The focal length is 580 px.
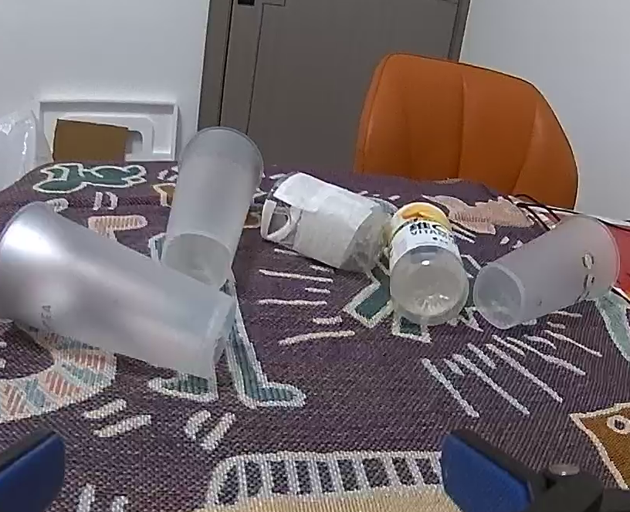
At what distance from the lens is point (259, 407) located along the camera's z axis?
337 mm

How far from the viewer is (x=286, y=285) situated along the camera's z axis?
1.534 ft

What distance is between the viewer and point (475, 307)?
48.8 centimetres

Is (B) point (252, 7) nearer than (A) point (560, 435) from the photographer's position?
No

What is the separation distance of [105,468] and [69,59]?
1.70m

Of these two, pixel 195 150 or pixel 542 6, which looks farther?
pixel 542 6

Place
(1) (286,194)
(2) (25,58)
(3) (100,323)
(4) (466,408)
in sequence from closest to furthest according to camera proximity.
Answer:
1. (3) (100,323)
2. (4) (466,408)
3. (1) (286,194)
4. (2) (25,58)

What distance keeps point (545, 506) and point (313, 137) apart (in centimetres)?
192.2

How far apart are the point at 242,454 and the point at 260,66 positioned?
1.67m

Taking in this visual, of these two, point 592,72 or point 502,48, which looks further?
point 502,48

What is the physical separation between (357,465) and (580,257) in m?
0.30

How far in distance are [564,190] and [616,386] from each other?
69.8cm

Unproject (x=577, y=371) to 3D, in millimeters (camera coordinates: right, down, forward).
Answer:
(214, 89, 424)

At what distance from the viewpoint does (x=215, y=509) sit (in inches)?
10.35

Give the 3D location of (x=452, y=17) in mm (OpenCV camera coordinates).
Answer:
(495, -842, 1869)

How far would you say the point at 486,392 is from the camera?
0.39 metres

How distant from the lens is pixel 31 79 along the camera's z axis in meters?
1.63

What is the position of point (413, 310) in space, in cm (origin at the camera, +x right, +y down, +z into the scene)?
(7.6, 4.1, 43.6)

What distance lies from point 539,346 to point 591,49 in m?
1.17

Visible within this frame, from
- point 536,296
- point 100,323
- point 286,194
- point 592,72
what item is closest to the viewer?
point 100,323

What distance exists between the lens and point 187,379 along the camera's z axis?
349 millimetres

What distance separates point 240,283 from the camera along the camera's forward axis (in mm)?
459

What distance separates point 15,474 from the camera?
0.325 ft
